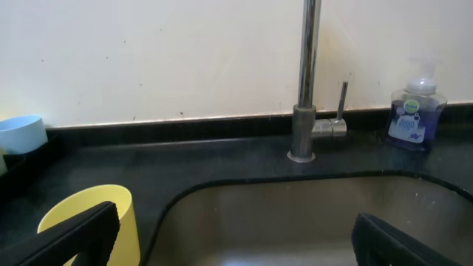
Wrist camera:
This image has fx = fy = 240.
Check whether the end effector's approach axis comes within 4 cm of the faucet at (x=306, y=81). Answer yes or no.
no
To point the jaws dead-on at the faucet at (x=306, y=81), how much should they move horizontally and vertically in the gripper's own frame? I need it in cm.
10.3 cm right, 2.7 cm down
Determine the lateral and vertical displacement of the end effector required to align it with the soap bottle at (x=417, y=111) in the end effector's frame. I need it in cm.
30.3 cm right, 8.0 cm down
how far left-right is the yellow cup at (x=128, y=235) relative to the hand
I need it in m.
0.101 m left
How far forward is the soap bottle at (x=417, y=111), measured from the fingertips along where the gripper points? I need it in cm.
31.4 cm
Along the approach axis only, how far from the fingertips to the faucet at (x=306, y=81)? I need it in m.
0.300 m
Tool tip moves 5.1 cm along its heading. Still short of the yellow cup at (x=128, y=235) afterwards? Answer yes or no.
yes
